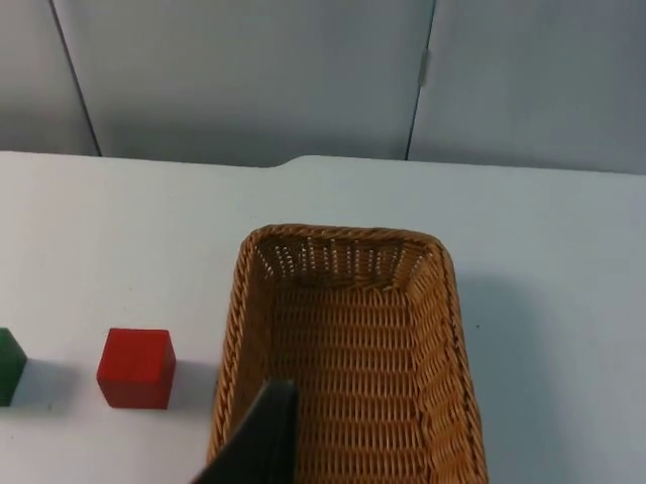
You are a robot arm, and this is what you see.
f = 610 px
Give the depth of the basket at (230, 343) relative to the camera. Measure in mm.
about 508 millimetres
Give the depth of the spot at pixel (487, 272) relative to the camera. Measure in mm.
about 653 millimetres
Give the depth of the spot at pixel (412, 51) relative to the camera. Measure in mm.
about 691 millimetres
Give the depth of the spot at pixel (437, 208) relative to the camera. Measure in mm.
about 715 millimetres
